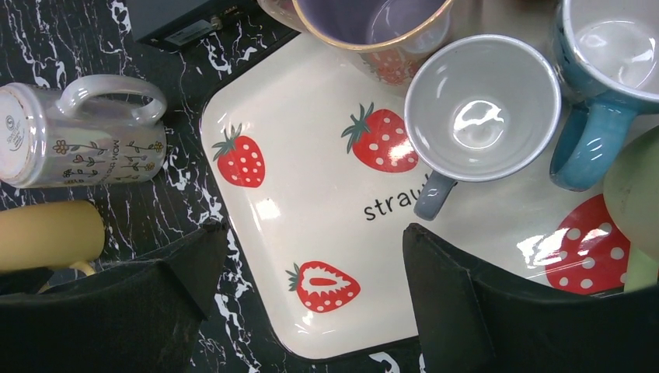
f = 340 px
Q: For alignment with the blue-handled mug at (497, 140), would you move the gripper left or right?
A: I'd say right.
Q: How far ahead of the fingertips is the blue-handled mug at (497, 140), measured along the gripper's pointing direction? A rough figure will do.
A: 8 cm forward.
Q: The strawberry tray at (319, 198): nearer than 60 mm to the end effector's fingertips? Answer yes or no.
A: no
